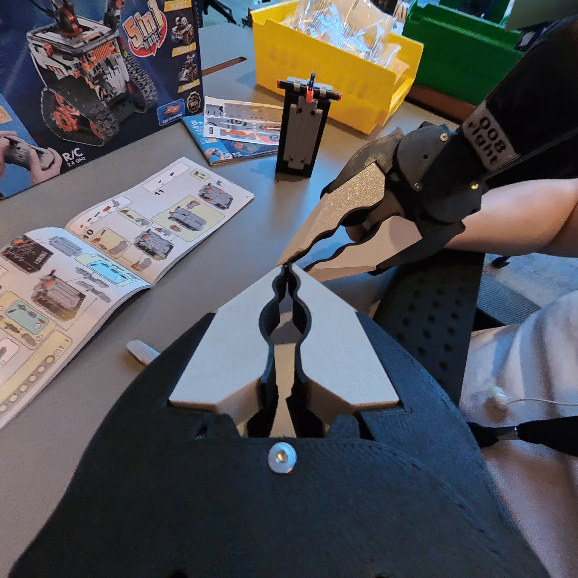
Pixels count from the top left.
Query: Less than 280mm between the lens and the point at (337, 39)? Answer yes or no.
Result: No.
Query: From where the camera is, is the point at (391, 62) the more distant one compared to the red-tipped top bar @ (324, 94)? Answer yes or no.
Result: Yes.
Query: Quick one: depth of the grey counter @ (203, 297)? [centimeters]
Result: 25.5cm.
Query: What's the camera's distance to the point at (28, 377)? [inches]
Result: 7.6in.
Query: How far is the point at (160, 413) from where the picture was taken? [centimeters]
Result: 6.2cm.
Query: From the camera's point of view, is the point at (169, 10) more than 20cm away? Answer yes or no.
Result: Yes.
